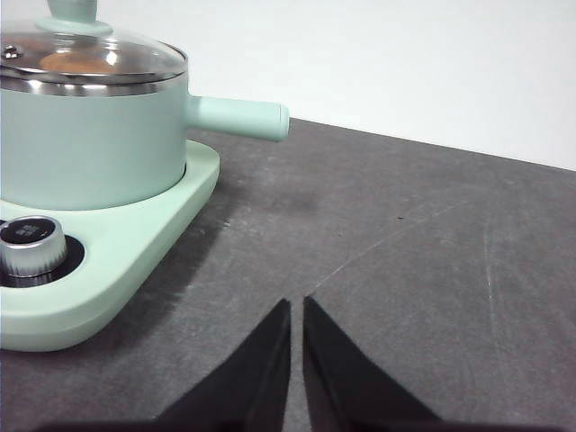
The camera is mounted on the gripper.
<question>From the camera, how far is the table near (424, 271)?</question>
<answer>14.9 in from the camera.</answer>
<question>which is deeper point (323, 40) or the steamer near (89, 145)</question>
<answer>It would be point (323, 40).</answer>
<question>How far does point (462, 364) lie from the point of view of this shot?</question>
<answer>Its depth is about 11.3 in.</answer>
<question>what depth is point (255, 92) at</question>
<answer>The camera is 28.1 in from point (255, 92).</answer>
